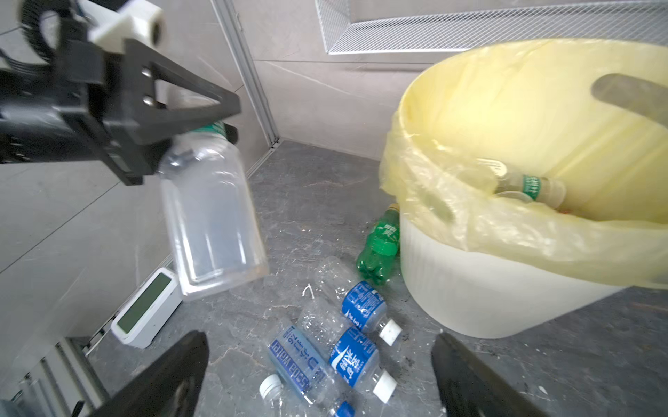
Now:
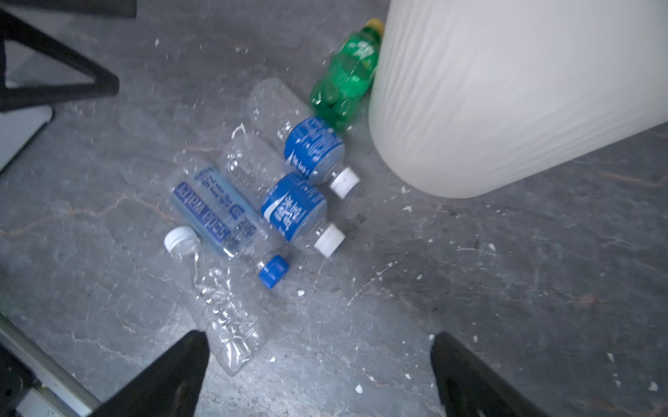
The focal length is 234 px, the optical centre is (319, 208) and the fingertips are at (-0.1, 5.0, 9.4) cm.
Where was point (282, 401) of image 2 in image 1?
out of view
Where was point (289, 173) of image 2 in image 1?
[348, 328]
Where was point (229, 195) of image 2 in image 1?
[306, 349]
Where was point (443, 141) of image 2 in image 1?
[455, 305]
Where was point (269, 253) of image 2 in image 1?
[338, 399]
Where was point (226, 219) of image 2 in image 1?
[306, 370]
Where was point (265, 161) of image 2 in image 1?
[328, 317]
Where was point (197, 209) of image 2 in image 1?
[285, 362]
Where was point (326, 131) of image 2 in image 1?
[371, 294]
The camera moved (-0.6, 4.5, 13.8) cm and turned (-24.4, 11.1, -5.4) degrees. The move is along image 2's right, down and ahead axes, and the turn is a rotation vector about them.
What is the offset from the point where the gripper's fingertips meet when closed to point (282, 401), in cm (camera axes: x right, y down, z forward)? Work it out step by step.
In image 1: out of view, so can't triangulate
Estimated depth ≈ 24.9 cm
Right of the camera ≈ -3.9 cm
Down from the camera ≈ 19.3 cm
Offset = (right, down, depth) - fingertips = (-3.9, 19.3, 24.9) - (-0.1, 5.0, 9.4) = (-3.8, 14.3, 15.5) cm
Between the fingers? no
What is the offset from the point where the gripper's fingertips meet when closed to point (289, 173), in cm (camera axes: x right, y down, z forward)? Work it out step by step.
In image 1: (348, 328)
Lens distortion: small, but non-square pixels can throw off triangulation
Estimated depth ≈ 25.3 cm
Right of the camera ≈ -3.2 cm
Down from the camera ≈ -3.5 cm
Offset = (right, down, depth) - fingertips = (-3.2, -3.5, 25.3) - (-0.1, 5.0, 9.4) = (-3.1, -8.5, 15.9) cm
Between the fingers? no
